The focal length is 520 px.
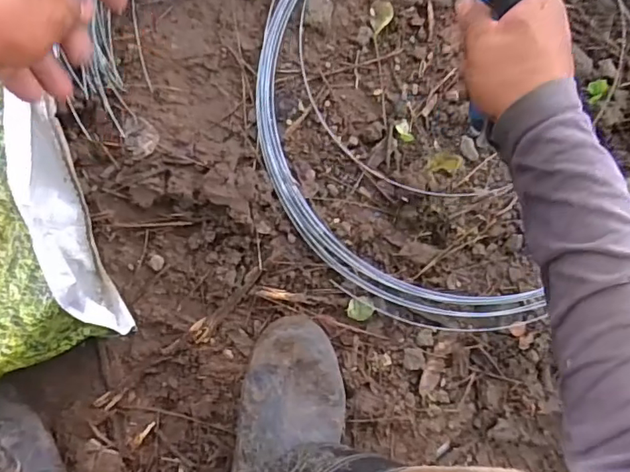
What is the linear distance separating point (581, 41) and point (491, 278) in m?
0.298

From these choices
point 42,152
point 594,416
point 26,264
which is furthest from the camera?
point 42,152

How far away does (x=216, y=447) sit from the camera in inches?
22.88

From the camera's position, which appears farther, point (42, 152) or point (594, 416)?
point (42, 152)

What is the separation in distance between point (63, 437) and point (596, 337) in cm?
55.0

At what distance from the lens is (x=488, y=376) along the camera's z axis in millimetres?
598

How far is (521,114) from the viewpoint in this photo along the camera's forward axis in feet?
1.161

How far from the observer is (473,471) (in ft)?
0.838

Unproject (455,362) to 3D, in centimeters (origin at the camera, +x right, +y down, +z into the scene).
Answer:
(15.8, 14.4, 58.8)

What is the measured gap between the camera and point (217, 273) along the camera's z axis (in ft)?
1.904

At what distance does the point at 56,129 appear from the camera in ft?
1.756

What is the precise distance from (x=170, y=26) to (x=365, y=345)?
413 millimetres

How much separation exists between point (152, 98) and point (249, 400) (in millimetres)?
340

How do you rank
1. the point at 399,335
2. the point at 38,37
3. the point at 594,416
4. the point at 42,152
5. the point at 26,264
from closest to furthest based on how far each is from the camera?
the point at 38,37, the point at 594,416, the point at 26,264, the point at 42,152, the point at 399,335

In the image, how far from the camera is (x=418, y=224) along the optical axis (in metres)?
0.597

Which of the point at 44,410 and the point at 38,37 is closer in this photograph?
the point at 38,37

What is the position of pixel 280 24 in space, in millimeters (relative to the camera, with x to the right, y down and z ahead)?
(-37, -231, 581)

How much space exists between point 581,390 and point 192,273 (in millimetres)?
408

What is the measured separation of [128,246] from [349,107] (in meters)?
0.295

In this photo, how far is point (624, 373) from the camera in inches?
12.29

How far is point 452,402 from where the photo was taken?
59.9 cm

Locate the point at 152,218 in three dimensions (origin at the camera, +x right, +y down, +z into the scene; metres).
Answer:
(-0.181, -0.018, 0.587)

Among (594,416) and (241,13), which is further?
(241,13)
